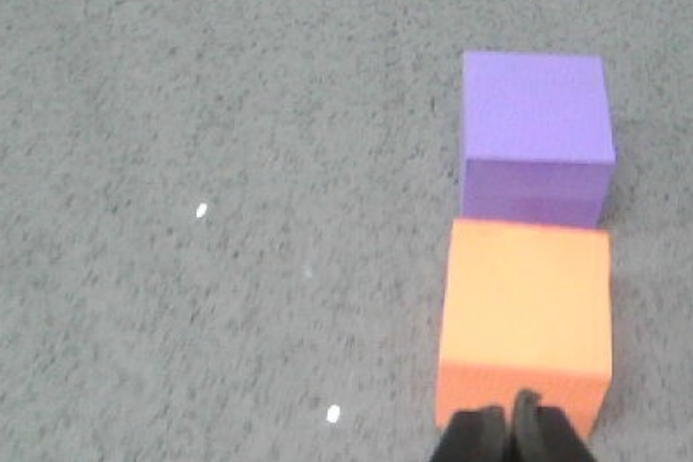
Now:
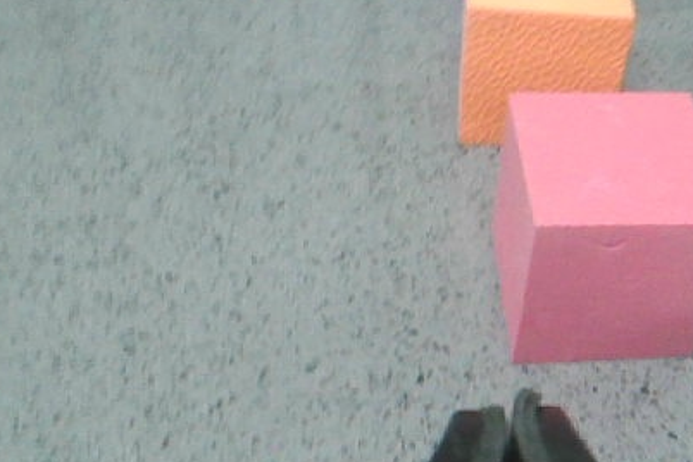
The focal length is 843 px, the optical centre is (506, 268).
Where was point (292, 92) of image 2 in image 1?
[275, 348]
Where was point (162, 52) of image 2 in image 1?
[149, 288]
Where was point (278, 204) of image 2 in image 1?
out of view
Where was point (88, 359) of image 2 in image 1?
out of view
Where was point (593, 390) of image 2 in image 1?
out of view
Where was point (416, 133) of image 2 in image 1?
[395, 410]
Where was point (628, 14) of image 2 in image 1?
[607, 366]
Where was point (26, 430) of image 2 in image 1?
out of view
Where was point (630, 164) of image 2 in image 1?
out of view
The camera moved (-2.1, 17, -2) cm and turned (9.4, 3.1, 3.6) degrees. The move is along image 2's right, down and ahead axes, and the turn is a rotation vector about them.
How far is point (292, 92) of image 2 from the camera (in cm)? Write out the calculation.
Same point in image 1: (275, 348)
Lens distortion: small
With the camera's turn undone = (275, 348) rotated by (-9.4, -3.1, -3.6) degrees = (227, 510)
Disparity in y = 510 − 92 = 418 px
Pixels from centre = 510 − 268 = 242 px
Depth = (focal length × move down − pixels from centre × move ahead) / disparity = (843 × 17 − 242 × (-2)) / 418 = (14331 − (-484)) / 418 = 14815 / 418 = 35.4 cm
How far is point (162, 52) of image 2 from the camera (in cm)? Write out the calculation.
Same point in image 1: (149, 288)
Lens distortion: small
With the camera's turn undone = (149, 288) rotated by (-9.4, -3.1, -3.6) degrees = (92, 456)
Disparity in y = 456 − 52 = 404 px
Pixels from centre = 456 − 268 = 188 px
Depth = (focal length × move down − pixels from centre × move ahead) / disparity = (843 × 17 − 188 × (-2)) / 404 = (14331 − (-376)) / 404 = 14707 / 404 = 36.4 cm
